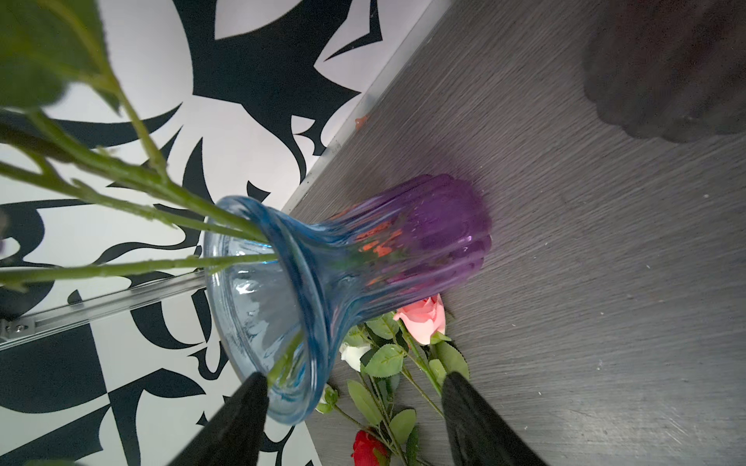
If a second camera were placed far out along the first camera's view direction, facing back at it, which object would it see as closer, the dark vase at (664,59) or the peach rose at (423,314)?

The peach rose.

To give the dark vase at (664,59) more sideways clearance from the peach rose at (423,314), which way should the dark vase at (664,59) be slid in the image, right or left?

Right.

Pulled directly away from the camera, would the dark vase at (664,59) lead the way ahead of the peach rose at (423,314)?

No.

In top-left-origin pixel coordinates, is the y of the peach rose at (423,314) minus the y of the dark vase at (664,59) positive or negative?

Positive.

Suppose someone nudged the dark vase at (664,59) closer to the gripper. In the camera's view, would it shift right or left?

Left.

